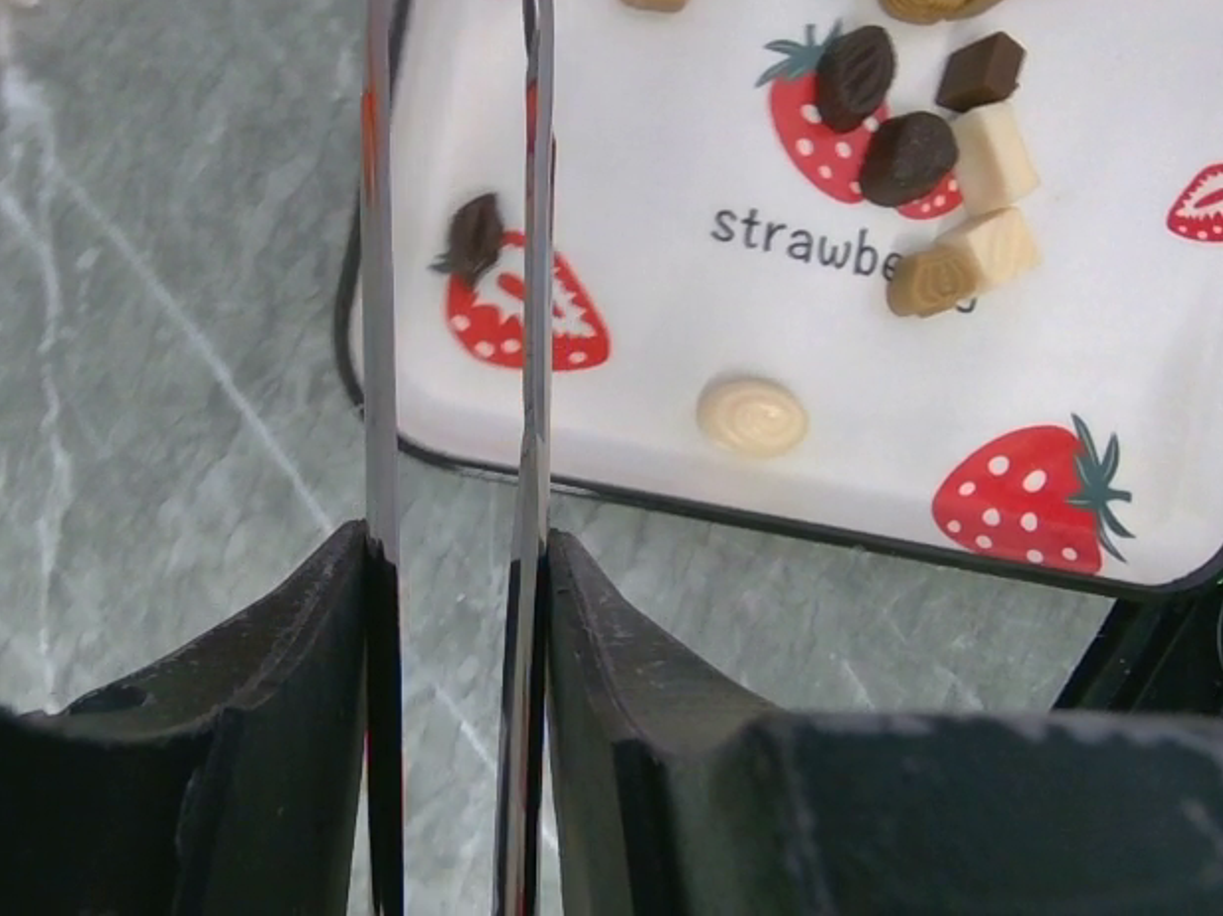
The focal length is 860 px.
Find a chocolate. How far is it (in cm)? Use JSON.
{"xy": [907, 159], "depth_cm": 29.8}
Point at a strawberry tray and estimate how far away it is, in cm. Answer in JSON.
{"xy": [1041, 422], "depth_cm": 32.4}
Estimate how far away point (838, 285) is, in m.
0.311
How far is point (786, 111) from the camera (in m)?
0.306
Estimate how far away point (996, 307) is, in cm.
32.1
